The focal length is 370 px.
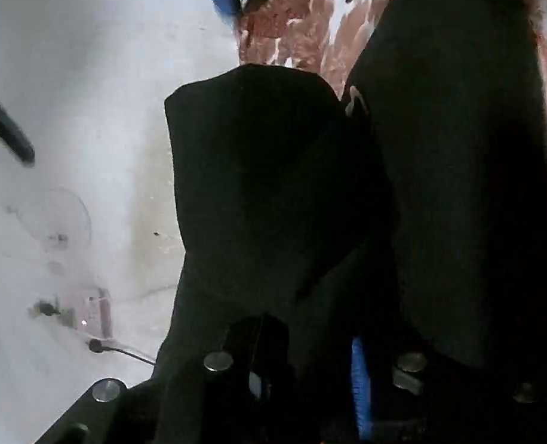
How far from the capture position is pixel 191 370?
80mm

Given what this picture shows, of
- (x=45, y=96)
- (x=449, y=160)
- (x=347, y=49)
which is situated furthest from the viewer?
(x=45, y=96)

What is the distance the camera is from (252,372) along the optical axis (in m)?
0.085

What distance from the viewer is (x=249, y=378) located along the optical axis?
0.085 m

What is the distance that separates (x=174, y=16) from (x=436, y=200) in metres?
0.961

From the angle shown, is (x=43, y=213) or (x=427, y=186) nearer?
(x=427, y=186)

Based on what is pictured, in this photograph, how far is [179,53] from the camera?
852 millimetres

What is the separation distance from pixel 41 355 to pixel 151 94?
833mm

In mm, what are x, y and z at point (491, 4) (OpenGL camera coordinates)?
(71, 73, -90)

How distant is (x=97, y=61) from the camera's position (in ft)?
2.751

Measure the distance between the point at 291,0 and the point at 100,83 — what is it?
0.537m

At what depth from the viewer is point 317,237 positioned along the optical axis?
0.424 ft

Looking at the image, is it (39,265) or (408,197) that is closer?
(408,197)

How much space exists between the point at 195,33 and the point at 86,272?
690mm

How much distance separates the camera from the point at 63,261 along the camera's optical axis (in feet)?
2.909

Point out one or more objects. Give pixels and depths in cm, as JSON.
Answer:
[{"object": "white wall", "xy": [68, 79], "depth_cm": 83.6}]

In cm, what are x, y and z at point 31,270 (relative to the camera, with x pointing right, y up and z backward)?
(-69.5, -14.4, -88.0)

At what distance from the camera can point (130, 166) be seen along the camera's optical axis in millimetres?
878
